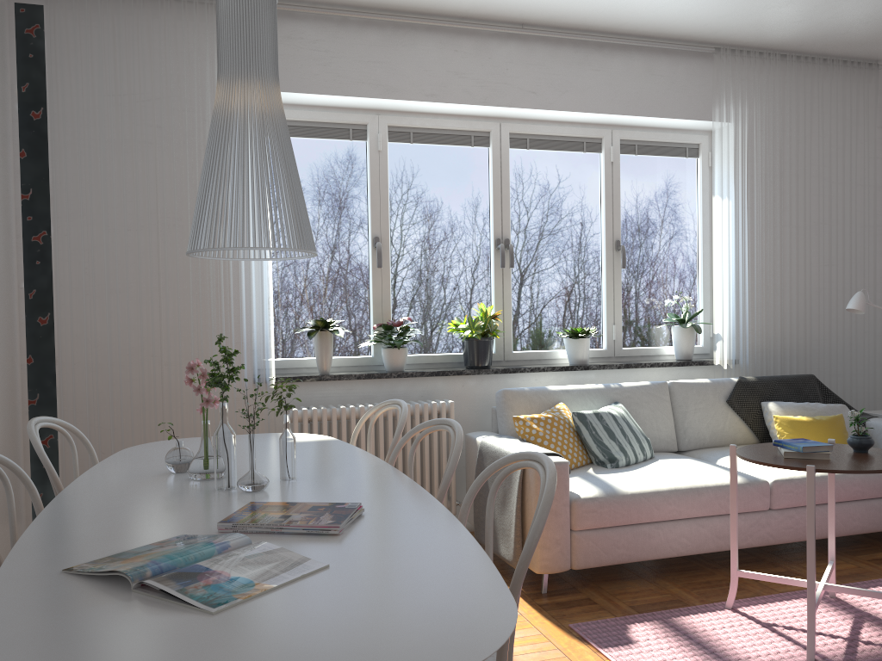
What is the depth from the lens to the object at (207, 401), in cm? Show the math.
Edges: (198, 359), (204, 479)
Actual size parallel to the image plane ≈ 34.8 cm
Size in the image = √((204 - 198)² + (479 - 359)²) = 120 px
Focal length ≈ 760 px
Distance = focal length · actual size / size in the image = 760 · 34.8 / 120 = 220.4 cm
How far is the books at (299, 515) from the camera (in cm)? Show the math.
Edges: (226, 516), (355, 518)
Actual size parallel to the image plane ≈ 28.7 cm
Size in the image = √((355 - 226)² + (518 - 516)²) = 129 px
Distance = focal length · actual size / size in the image = 760 · 28.7 / 129 = 169.1 cm
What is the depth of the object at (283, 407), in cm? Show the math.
Edges: (271, 385), (295, 475)
Actual size parallel to the image plane ≈ 26.3 cm
Size in the image = √((295 - 271)² + (475 - 385)²) = 93 px
Distance = focal length · actual size / size in the image = 760 · 26.3 / 93 = 214.9 cm
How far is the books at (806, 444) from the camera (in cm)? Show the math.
Edges: (773, 445), (833, 445)
Actual size parallel to the image plane ≈ 22.9 cm
Size in the image = 833 - 773 = 60 px
Distance = focal length · actual size / size in the image = 760 · 22.9 / 60 = 290.1 cm
